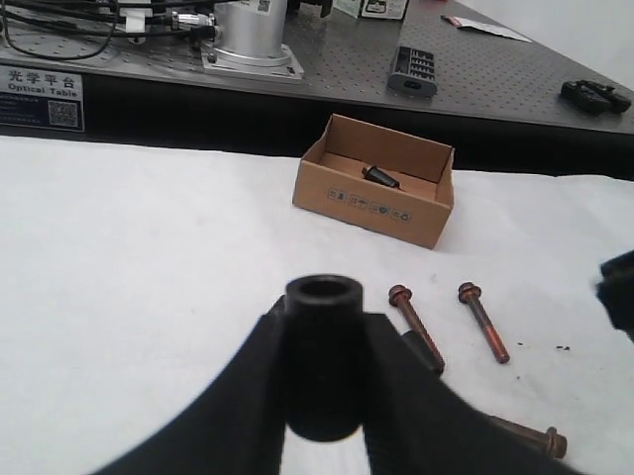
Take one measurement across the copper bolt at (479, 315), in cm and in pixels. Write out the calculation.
Actual size ~ 7.1 cm
Opposite edges: (465, 283), (499, 362)
Apparent size = sqrt((499 - 465)**2 + (362 - 283)**2) = 86 px
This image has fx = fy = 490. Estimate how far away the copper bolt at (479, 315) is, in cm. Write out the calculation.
Distance = focal length * actual size / apparent size = 490 * 7.1 / 86 = 40.5 cm
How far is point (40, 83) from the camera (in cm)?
54.0
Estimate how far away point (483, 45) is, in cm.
110.3
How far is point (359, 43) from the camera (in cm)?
88.8
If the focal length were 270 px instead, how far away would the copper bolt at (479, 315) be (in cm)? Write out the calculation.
Distance = focal length * actual size / apparent size = 270 * 7.1 / 86 = 22.3 cm
